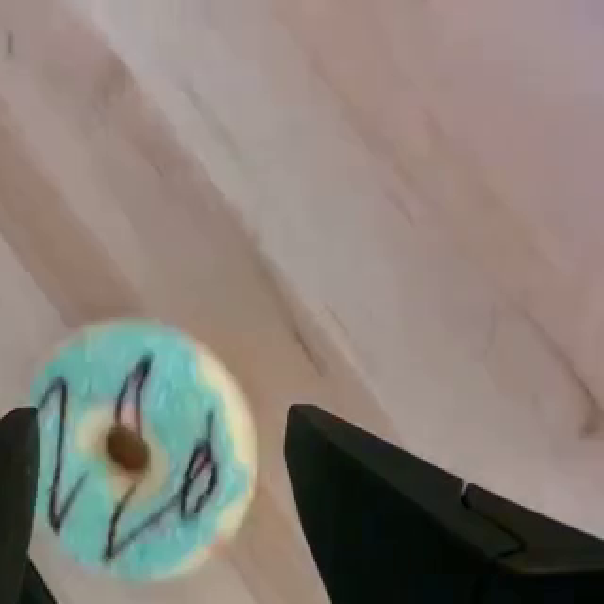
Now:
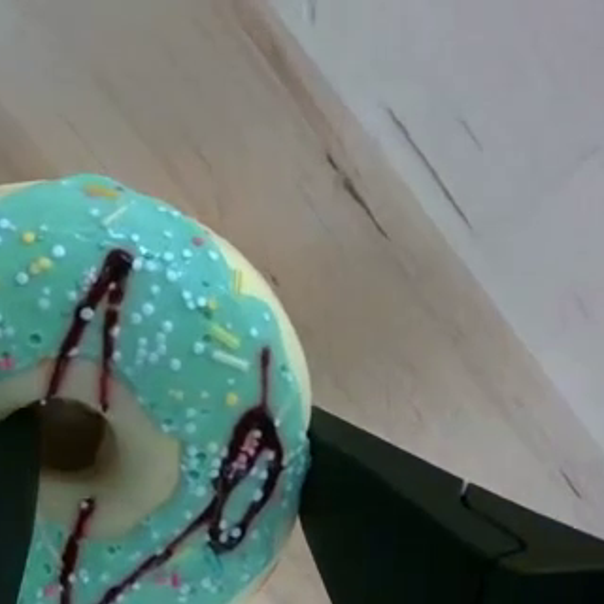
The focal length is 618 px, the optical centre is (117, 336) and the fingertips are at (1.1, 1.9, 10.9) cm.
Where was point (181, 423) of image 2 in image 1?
[169, 443]
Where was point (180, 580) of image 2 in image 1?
[166, 532]
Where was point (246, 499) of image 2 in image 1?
[198, 490]
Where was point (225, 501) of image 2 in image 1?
[188, 488]
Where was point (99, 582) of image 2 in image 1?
[129, 525]
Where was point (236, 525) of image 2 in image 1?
[194, 505]
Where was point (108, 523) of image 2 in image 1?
[138, 496]
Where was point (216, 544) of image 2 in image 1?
[183, 514]
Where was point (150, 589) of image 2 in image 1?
[152, 534]
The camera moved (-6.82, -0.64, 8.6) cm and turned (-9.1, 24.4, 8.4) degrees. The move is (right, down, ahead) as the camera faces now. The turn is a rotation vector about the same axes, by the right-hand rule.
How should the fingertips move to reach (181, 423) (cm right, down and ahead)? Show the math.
In image 1: (169, 443)
Lens distortion: small
Corrected for the turn = (169, 443) rotated by (9.1, -24.4, -8.4) degrees = (-93, 357)
Shift in x = -93 - 181 = -274 px
Pixels from centre = -93 - 117 = -210 px
Depth = (focal length * move right - pixels from centre * move ahead) / shift = (618 * (-6.82) - (-210) * 8.6) / (-274) = (-4214.76 - (-1806)) / (-274) = -2408.76 / (-274) = 8.8 cm
Right of the camera = (x - centre x) * depth / focal length = (181 - 117) * 8.8 / 618 = 0.9 cm
Down from the camera = (y - centre y) * depth / focal length = (423 - 336) * 8.8 / 618 = 1.2 cm
Offset = (right, down, depth) - fingertips = (0.9, 1.2, 8.8) - (1.1, 1.9, 10.9) = (-0.2, -0.7, -2.1) cm
Between the fingers? maybe
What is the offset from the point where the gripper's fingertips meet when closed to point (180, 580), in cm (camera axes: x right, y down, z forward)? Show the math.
In image 1: (166, 532)
Lens distortion: small
Corrected for the turn = (166, 532) rotated by (9.1, -24.4, -8.4) degrees = (-80, 445)
Shift in x = -80 - 180 = -260 px
Pixels from centre = -80 - 117 = -197 px
Depth = (focal length * move right - pixels from centre * move ahead) / shift = (618 * (-6.82) - (-197) * 8.6) / (-260) = (-4214.76 - (-1694.2)) / (-260) = -2520.56 / (-260) = 9.7 cm
Right of the camera = (x - centre x) * depth / focal length = (180 - 117) * 9.7 / 618 = 1.0 cm
Down from the camera = (y - centre y) * depth / focal length = (580 - 336) * 9.7 / 618 = 3.8 cm
Offset = (right, down, depth) - fingertips = (1.0, 3.8, 9.7) - (1.1, 1.9, 10.9) = (-0.1, 1.9, -1.2) cm
Between the fingers? maybe
